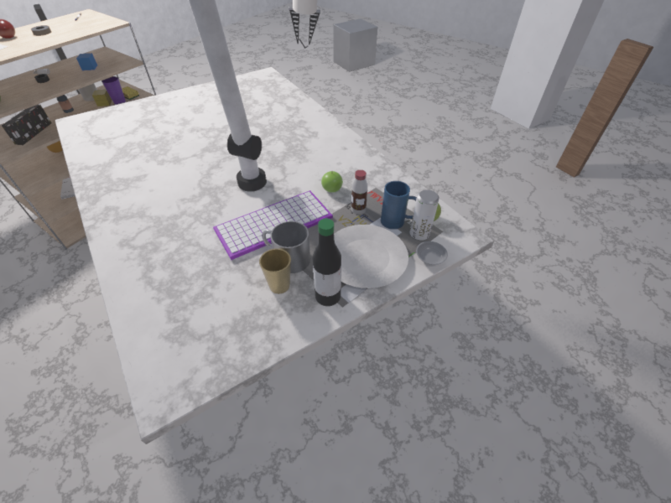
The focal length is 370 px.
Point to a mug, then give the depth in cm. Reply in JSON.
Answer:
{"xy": [289, 238], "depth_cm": 95.2}

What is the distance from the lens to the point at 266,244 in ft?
3.094

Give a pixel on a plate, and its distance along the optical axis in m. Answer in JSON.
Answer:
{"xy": [370, 256], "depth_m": 0.953}

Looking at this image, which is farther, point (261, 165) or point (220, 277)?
point (261, 165)

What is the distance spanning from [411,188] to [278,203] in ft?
1.335

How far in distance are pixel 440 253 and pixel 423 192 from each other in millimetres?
163

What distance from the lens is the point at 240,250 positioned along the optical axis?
953 mm

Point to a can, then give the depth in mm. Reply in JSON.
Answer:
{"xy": [423, 215], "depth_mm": 925}

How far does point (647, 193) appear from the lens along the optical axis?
2.117 metres

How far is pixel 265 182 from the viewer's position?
1146 millimetres

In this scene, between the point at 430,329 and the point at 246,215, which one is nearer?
the point at 246,215

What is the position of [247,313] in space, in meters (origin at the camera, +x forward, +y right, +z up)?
(0.844, -0.199, -0.141)

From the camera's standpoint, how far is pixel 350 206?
3.566 feet

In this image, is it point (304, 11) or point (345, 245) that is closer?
point (345, 245)

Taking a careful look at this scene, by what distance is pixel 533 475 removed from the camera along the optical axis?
3.872 ft

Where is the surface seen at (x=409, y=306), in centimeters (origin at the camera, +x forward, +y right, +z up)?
(160.7, 31.8, -23.6)

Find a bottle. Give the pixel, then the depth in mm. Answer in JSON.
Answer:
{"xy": [327, 266], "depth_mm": 752}

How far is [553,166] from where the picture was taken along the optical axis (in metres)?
2.290

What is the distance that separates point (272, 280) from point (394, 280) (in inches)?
11.26

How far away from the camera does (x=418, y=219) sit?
94.4cm

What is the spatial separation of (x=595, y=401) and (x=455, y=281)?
66.3cm
